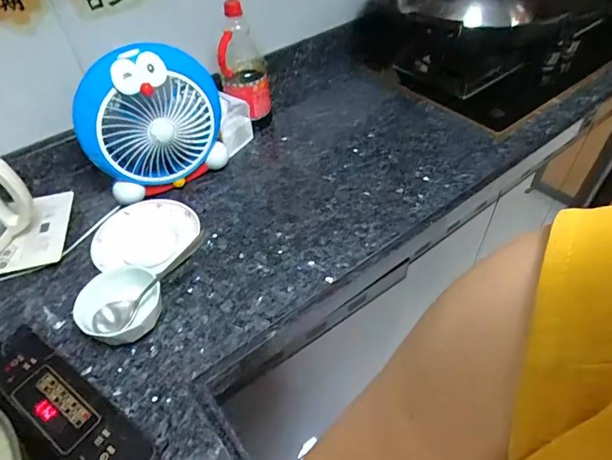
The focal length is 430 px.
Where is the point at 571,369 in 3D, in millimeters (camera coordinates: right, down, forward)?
(97, 51, 156)

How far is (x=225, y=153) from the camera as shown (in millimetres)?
846

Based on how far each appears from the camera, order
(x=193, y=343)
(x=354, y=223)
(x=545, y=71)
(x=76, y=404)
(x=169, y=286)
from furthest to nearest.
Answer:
(x=545, y=71) > (x=354, y=223) > (x=169, y=286) > (x=193, y=343) > (x=76, y=404)

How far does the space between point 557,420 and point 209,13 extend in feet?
2.917

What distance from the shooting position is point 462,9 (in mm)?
813

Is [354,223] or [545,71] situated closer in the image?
[354,223]

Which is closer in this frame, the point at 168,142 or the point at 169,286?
the point at 169,286

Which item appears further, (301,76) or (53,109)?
(301,76)

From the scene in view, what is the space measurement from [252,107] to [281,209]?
0.270 metres

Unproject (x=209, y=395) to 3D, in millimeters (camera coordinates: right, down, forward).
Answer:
(-125, 213, 549)

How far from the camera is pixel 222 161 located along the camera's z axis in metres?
0.850

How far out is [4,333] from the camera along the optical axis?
635mm

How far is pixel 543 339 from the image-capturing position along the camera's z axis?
163mm

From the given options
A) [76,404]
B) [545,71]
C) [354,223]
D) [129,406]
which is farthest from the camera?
[545,71]

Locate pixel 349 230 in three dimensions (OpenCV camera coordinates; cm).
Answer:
(7.5, 0.1, 72.9)

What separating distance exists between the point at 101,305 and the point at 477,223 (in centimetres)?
76.5

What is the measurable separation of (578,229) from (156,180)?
712 mm

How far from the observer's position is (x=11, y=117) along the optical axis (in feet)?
2.509

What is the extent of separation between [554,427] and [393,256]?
1.789ft

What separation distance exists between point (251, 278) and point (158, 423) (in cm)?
24.0

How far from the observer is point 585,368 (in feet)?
0.505

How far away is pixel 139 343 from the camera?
1.978 feet

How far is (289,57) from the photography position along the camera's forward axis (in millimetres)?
1050
